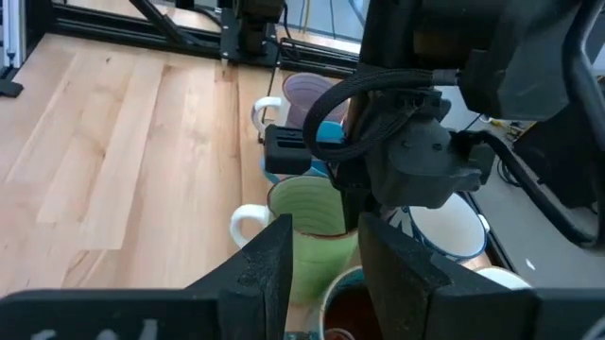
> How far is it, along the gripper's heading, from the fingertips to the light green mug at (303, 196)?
7 in
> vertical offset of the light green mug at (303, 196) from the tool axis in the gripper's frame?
down 3 in
